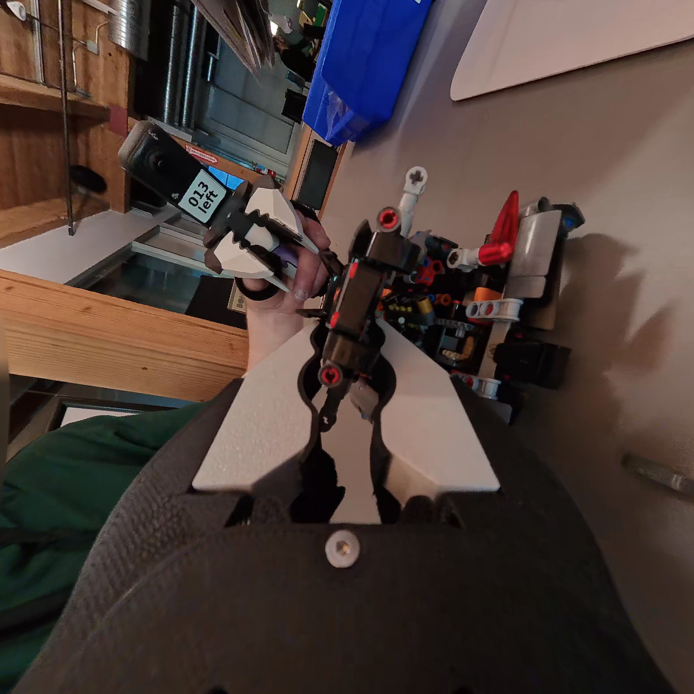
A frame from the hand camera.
(1) So which is further, the spot at pixel <373, 604> or the black block seen at <356, 300>? Reply in plain English.
Solution: The black block seen at <356, 300> lies farther out.
(2) Which is closer to the camera if you compare the spot at pixel <568, 180> and the spot at pixel <490, 396>? Reply in plain English.
Solution: The spot at pixel <490, 396> is nearer.
(3) From the camera's point of view, which is nearer: the spot at pixel <131, 238> or the spot at pixel <680, 136>? Reply in plain English.
Solution: the spot at pixel <680, 136>
(4) What's the range from the camera to the spot at pixel <105, 548>? Reply in plain English.
Solution: Estimated at 0.053 m.
(5) How far back from the lens is the spot at pixel <21, 232>? Reply in plain English.
Solution: About 2.967 m from the camera.
(6) How far are the spot at pixel <131, 238> and the spot at pixel <680, 136> from each other? Reply in plain English.
Solution: Best guess: 5.140 m.
